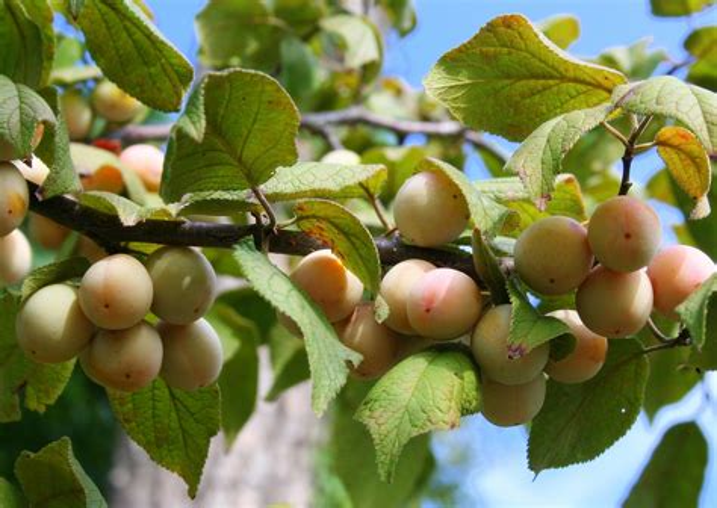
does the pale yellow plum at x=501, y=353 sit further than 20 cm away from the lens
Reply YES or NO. YES.
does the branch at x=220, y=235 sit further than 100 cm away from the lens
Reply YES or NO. NO.
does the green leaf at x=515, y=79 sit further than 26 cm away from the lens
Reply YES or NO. YES.
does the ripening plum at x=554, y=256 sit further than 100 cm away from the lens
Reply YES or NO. NO.
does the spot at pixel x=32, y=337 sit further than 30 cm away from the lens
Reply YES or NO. YES.
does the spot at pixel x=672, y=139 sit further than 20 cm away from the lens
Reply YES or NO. YES.
